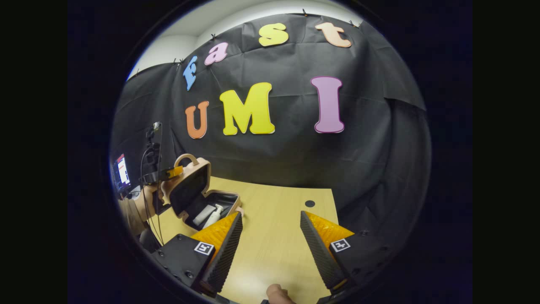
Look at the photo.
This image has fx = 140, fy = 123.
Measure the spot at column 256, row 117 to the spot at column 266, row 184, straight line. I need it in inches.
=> 18.2 inches
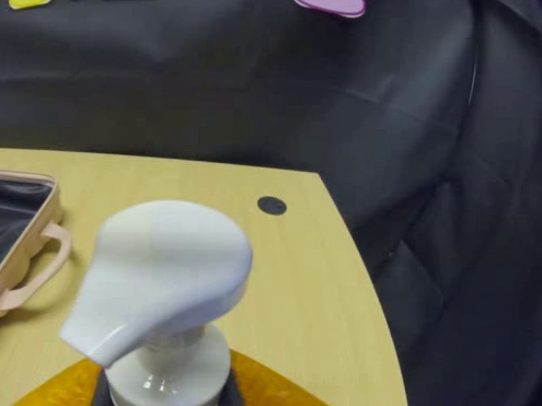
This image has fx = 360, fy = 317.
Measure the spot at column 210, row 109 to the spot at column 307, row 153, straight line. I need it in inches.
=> 9.3 inches
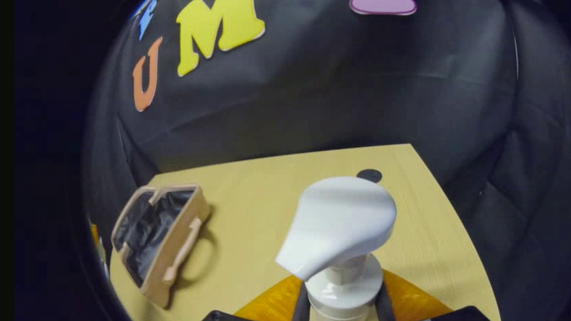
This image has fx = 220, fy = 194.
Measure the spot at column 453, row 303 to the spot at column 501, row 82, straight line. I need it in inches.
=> 27.7 inches
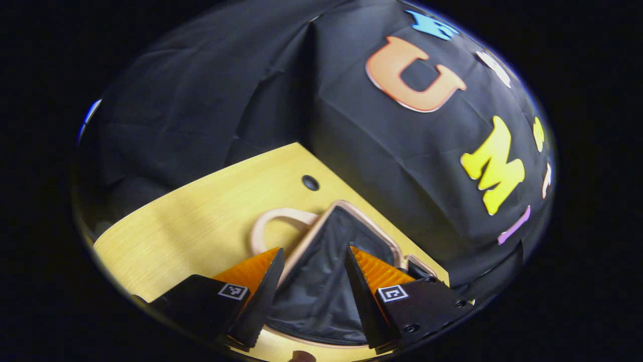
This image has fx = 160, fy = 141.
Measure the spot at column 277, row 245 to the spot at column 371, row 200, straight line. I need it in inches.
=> 14.4 inches
